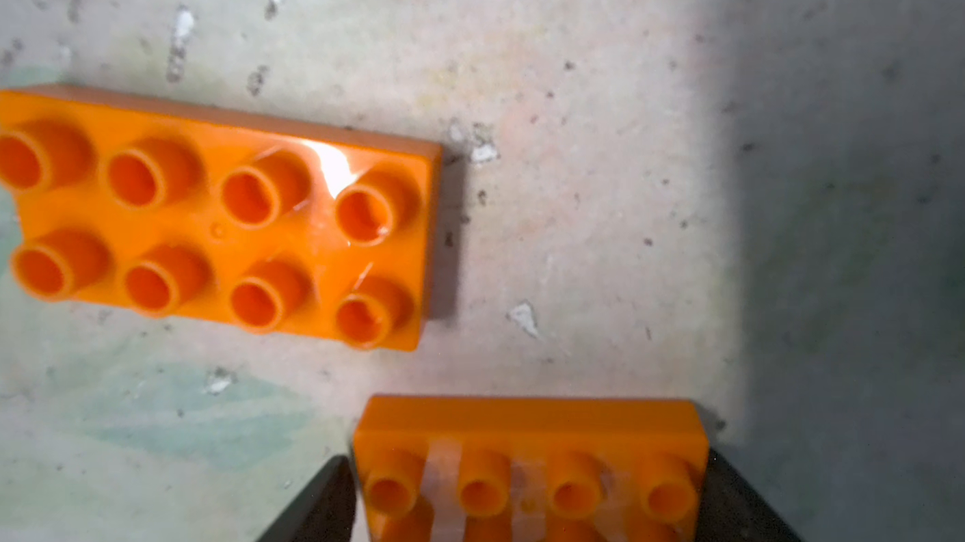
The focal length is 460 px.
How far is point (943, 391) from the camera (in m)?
0.086
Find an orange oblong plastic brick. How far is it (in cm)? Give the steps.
Pixel: (204, 212)
Opposite edges: (3, 184), (430, 250)
Span in pixels = sqrt((430 - 3)^2 + (250 - 184)^2) = 432 px
Real span ≈ 6.1 cm
Depth = focal length * real span / span in pixels = 460 * 6.1 / 432 = 6.5 cm
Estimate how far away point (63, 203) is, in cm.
7.1
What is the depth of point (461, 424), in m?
0.084
